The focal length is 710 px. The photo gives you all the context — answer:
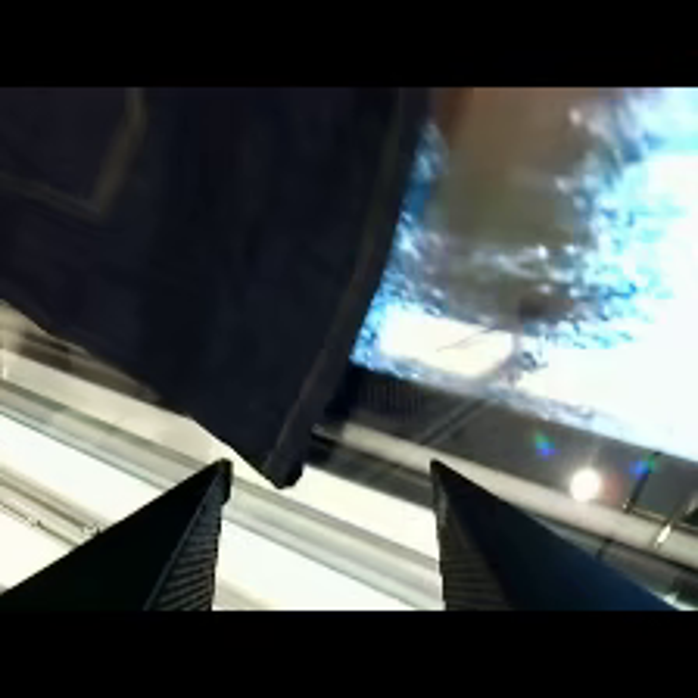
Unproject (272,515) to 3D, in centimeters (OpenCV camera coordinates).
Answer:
(-1.6, 7.1, 38.9)

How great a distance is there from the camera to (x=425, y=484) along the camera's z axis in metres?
0.341

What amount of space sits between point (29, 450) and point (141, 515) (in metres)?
0.405

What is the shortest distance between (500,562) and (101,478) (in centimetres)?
38.5

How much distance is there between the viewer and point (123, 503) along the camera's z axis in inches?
18.05

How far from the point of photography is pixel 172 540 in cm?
12.3

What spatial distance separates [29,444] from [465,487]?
0.418 metres

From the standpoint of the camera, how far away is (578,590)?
10.5 cm

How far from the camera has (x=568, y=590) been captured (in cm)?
10.5

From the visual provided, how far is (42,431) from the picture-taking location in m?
0.491

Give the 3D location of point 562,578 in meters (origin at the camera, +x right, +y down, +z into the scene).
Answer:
(0.039, 0.029, 0.109)

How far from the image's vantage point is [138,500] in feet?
1.475

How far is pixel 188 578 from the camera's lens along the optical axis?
0.133 m

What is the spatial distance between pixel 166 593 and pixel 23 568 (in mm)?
488

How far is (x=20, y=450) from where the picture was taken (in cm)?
50.9

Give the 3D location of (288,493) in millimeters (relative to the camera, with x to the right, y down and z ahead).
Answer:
(-8, 58, 384)

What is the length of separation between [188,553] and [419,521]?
230mm
